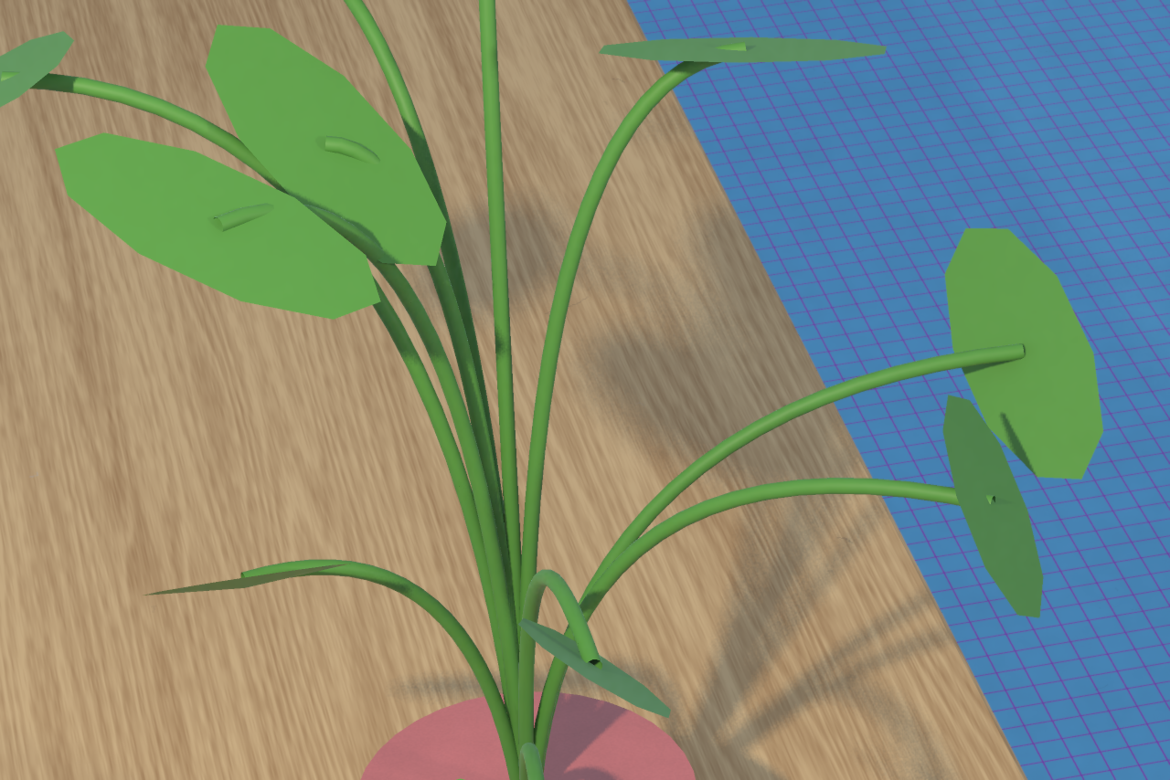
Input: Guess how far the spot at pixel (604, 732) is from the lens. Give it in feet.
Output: 3.5 feet
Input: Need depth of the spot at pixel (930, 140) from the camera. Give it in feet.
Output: 9.8 feet
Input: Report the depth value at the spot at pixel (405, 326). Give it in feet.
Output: 4.5 feet
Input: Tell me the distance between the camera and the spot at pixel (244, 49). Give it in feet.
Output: 3.1 feet
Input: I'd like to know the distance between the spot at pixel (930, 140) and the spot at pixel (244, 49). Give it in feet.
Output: 6.8 feet
